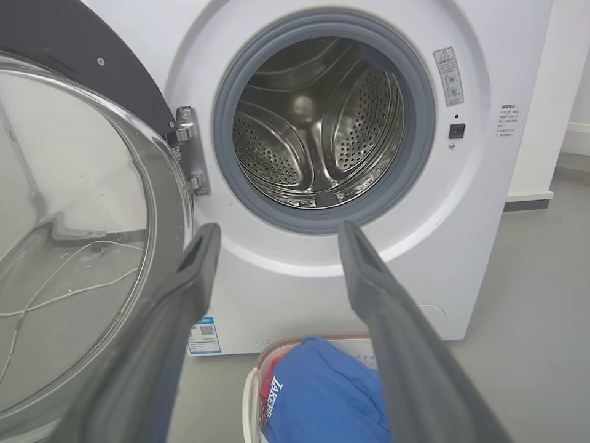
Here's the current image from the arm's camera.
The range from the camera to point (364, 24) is 39.3 cm.
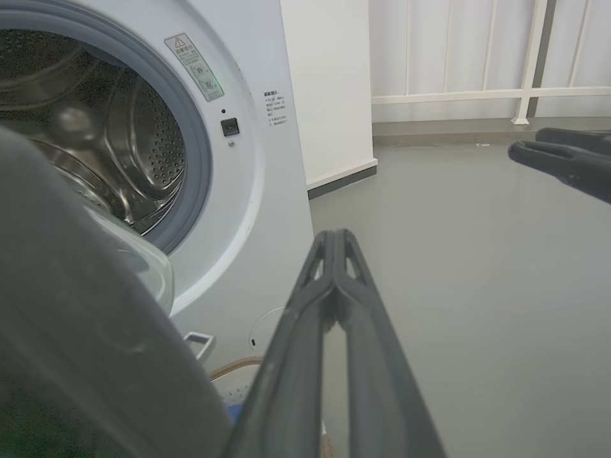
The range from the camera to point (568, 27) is 133.3 cm.
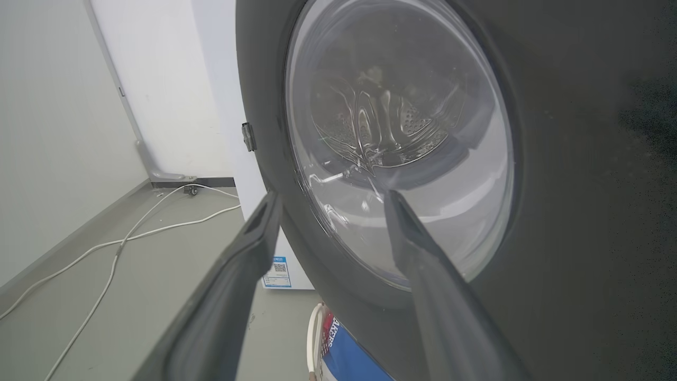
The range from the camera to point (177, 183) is 119.7 cm.
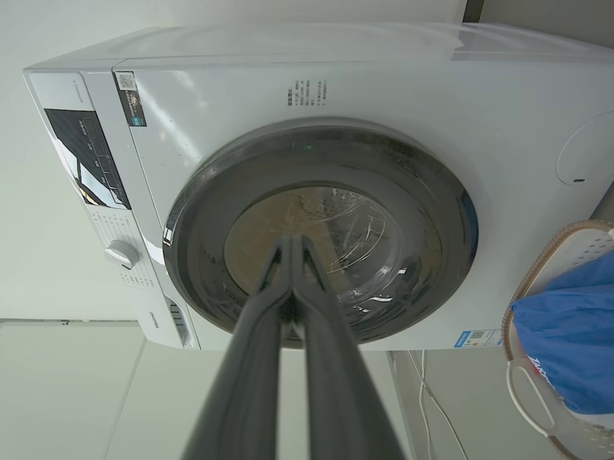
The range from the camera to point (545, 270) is 48.8 cm.
